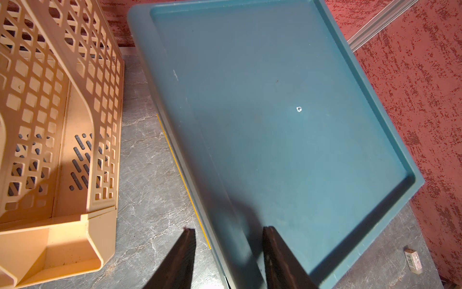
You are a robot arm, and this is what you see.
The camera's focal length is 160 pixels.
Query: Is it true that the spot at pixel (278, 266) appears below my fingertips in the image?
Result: yes
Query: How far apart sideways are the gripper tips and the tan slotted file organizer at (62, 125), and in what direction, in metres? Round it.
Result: left: 0.27 m
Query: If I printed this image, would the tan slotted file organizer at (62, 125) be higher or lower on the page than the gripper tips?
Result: higher
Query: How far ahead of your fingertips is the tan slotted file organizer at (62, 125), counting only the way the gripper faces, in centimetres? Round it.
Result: 19 cm
